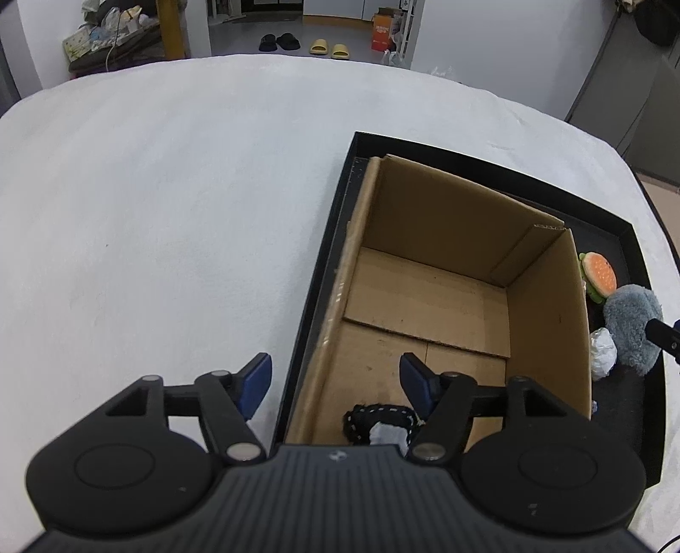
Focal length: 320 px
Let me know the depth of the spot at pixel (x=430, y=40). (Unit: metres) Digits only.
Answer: 1.112
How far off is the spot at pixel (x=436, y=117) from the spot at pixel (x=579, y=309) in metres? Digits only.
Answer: 0.398
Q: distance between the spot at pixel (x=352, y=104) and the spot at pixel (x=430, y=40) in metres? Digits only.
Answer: 1.162
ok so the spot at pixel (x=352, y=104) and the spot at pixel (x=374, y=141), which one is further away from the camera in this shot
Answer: spot at pixel (x=352, y=104)
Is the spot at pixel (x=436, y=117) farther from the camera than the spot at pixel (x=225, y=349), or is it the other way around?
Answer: spot at pixel (x=436, y=117)
